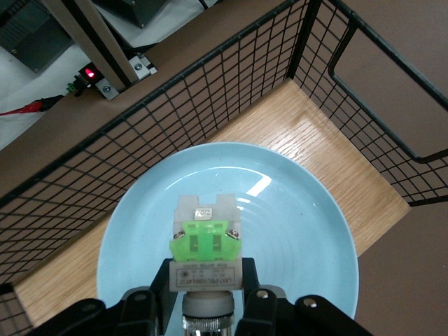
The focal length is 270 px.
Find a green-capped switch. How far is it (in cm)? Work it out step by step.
Location: (206, 241)
Edges: (170, 241), (240, 241)
Apparent size = 240 - 170 = 70 px
True size: about 3.7 cm
Depth = focal length * true size / apparent size = 270 * 3.7 / 70 = 14.3 cm
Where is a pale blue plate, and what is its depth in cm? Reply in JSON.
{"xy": [297, 237], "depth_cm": 21.2}
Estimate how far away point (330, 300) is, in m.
0.198
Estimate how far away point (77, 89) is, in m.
0.412
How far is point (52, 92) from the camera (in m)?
0.422
